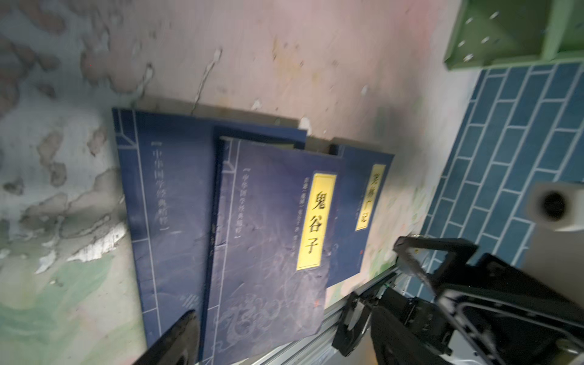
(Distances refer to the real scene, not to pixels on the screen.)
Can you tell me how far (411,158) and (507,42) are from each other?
189 mm

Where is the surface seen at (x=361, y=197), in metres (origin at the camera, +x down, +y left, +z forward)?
(-0.002, -0.104, 0.274)

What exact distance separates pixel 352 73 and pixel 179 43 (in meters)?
0.166

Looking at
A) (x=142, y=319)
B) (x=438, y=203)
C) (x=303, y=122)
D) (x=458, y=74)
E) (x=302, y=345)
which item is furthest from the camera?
(x=438, y=203)

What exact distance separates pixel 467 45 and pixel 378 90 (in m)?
0.232

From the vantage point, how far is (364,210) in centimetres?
28.9

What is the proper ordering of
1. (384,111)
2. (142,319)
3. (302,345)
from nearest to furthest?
(142,319) → (384,111) → (302,345)

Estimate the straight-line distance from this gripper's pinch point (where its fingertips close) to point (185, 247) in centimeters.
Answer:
7.9

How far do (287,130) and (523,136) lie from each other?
743 mm

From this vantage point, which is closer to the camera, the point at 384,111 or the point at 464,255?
the point at 464,255

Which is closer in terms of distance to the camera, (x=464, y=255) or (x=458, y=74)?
(x=464, y=255)

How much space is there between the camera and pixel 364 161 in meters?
0.253

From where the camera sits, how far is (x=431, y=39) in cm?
29.8

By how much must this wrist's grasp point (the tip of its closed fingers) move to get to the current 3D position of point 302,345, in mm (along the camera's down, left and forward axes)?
(165, -31, 230)

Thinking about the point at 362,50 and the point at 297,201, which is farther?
the point at 362,50

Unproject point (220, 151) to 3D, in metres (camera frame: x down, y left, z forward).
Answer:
(-0.028, 0.040, 0.130)

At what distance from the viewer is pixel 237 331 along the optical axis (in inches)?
6.98

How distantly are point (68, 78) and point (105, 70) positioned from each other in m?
0.014

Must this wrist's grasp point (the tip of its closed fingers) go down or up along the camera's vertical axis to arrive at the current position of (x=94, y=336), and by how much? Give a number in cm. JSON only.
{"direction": "down", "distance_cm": 2.6}

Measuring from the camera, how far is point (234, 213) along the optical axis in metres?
0.144

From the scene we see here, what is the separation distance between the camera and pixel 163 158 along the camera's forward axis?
11.2 cm

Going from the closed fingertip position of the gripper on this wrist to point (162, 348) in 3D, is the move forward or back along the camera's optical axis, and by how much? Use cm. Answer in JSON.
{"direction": "back", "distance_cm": 2.3}

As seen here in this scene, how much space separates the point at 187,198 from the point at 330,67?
0.531 ft

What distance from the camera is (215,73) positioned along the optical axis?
0.410ft

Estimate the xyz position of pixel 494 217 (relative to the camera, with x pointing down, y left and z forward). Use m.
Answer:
(0.047, -0.601, 0.584)

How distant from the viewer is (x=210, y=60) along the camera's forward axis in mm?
121

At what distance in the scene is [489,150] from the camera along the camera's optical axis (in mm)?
588
